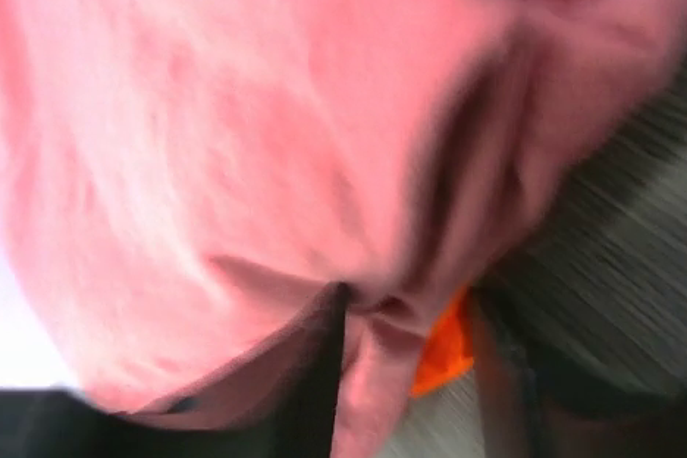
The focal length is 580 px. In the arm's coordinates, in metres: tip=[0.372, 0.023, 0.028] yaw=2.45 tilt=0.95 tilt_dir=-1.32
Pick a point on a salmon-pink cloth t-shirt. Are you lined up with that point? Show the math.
Salmon-pink cloth t-shirt: pixel (247, 91)
Where the gripper would land, going straight down: (414, 301)
Gap right in the picture ≈ -0.028 m
Gap up in the picture ≈ 0.052 m
Picture right, in the arm's axes = (cos(yaw), sin(yaw)) = (cos(2.45), sin(2.45)) = (-0.770, 0.638)
Picture up, in the arm's axes = (-sin(yaw), cos(yaw)) = (-0.638, -0.770)
Move = gap right * picture right + gap up * picture up = -0.028 * (-0.770, 0.638) + 0.052 * (-0.638, -0.770) = (-0.012, -0.058) m
Goal = tip + move = (0.372, 0.023) + (-0.012, -0.058) = (0.360, -0.035) m
Length of the move = sqrt((-0.012)^2 + (-0.058)^2) = 0.059 m
Lined up (within 0.02 m)? 0.059 >= 0.02, so no
